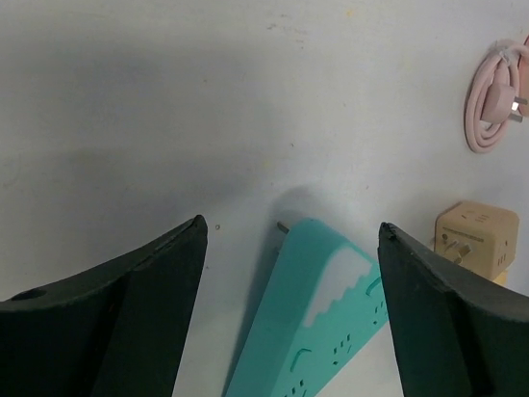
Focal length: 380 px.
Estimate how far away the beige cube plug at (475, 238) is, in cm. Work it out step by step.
Actual size ≈ 7.5 cm
Endpoints: (436, 229), (514, 248)
Apparent size = sqrt((514 - 436)^2 + (248 - 229)^2) = 80 px
Depth = focal length * actual size / apparent size = 380 * 7.5 / 80 = 35.6 cm
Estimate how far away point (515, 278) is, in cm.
56.5
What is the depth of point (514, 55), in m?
0.393
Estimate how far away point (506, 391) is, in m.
0.061
